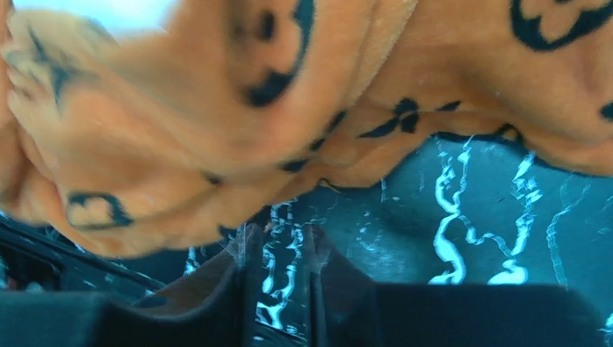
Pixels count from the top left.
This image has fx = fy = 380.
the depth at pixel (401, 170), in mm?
293 millimetres.
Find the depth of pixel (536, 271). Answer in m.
0.264 metres.
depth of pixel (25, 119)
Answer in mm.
202 millimetres.
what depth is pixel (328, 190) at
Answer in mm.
304 millimetres.
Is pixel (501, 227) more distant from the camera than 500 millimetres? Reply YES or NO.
NO.
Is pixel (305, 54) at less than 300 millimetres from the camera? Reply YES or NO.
YES.
